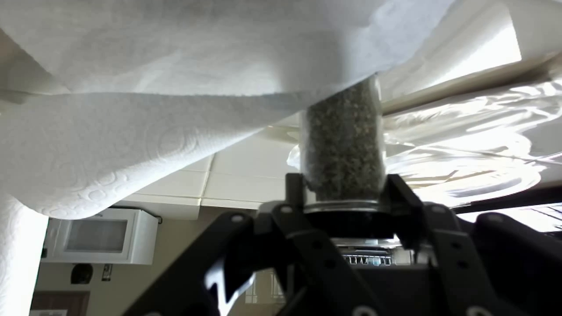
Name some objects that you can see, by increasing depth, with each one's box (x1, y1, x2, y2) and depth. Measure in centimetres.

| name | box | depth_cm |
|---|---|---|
| white paper towel roll | [0, 0, 454, 95] | 15.5 |
| clear plastic bag | [383, 79, 562, 206] | 28.3 |
| white paper towel roll | [0, 188, 48, 316] | 37.3 |
| white wall cabinet | [42, 208, 158, 264] | 176.5 |

